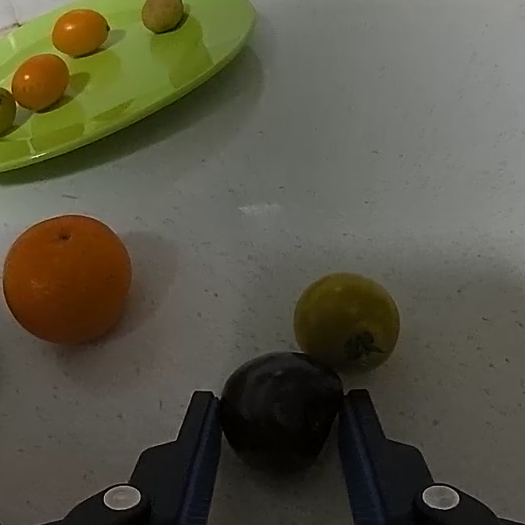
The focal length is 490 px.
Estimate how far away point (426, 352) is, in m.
0.138
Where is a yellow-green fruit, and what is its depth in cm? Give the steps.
Position in the image: (346, 320)
Opposite edges: (301, 294), (394, 348)
Size in pixels = sqrt((394 - 301)^2 + (348 - 294)^2) = 108 px
Real size: about 2.8 cm
Depth = focal length * real size / size in pixels = 490 * 2.8 / 108 = 12.7 cm
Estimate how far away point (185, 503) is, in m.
0.078
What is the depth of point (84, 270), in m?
0.132
